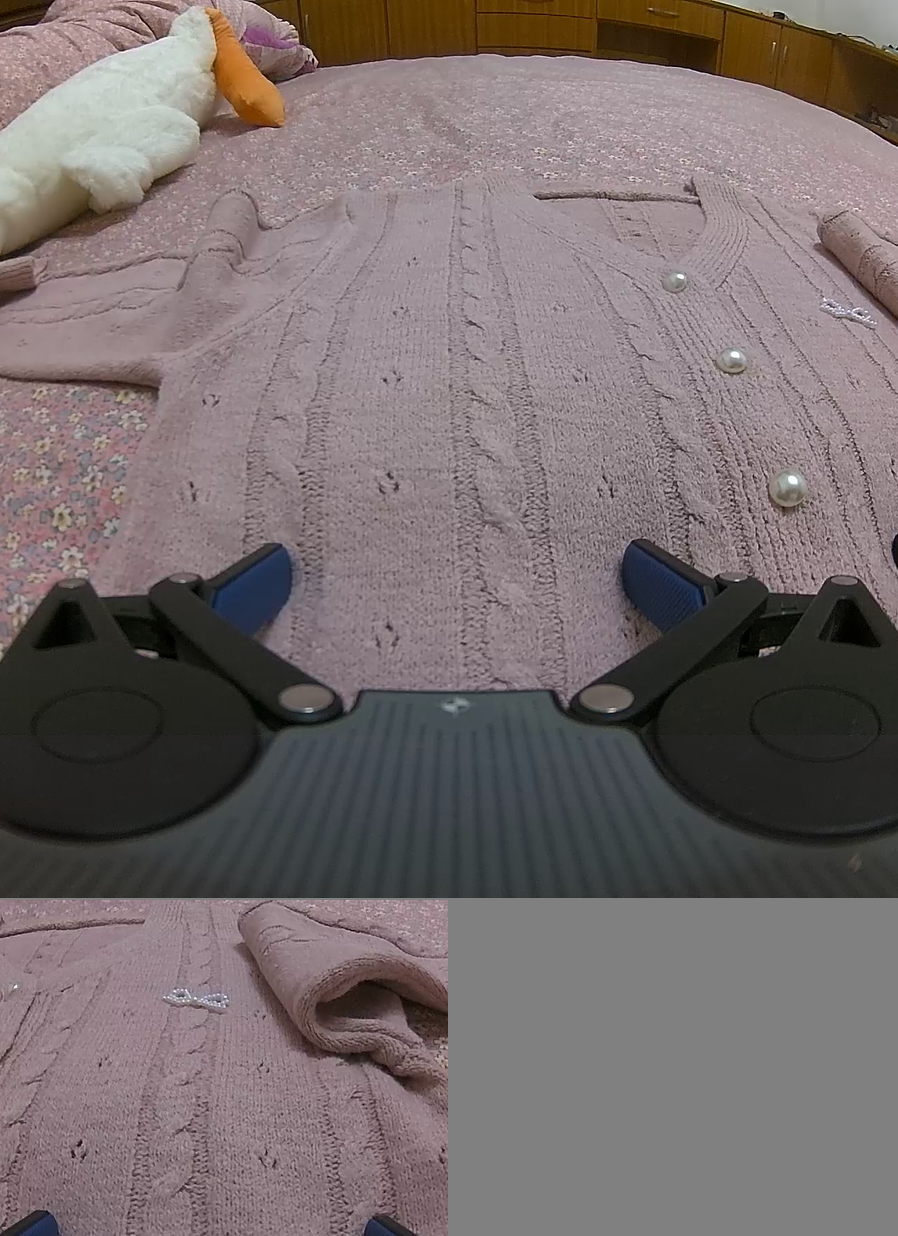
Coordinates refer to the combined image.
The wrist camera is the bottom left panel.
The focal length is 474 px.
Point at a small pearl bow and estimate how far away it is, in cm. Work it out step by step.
Location: (195, 999)
Opposite edges: (164, 994), (228, 1004)
Apparent size = √((228 − 164)² + (1004 − 994)²) = 65 px
Physical size ≈ 3.4 cm
Distance = focal length × physical size ÷ apparent size = 474 × 3.4 ÷ 65 = 24.8 cm
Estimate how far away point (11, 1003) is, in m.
0.235
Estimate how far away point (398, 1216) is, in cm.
14.1
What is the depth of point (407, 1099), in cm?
18.8
